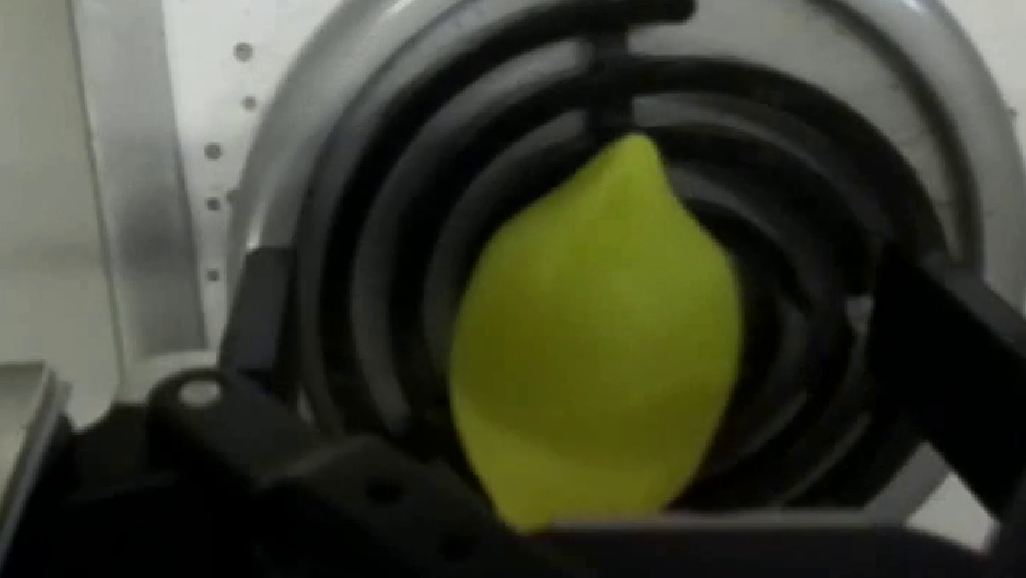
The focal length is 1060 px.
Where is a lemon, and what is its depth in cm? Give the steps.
Position in the image: (595, 338)
Endpoints: (461, 441), (730, 264)
Span in the image = sqrt((730 - 461)**2 + (441 - 264)**2) = 322 px
Real span ~ 4.5 cm
Depth = focal length * real span / span in the image = 1060 * 4.5 / 322 = 14.8 cm
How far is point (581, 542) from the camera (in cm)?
9.4
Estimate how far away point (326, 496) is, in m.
0.09
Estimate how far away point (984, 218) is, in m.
0.16
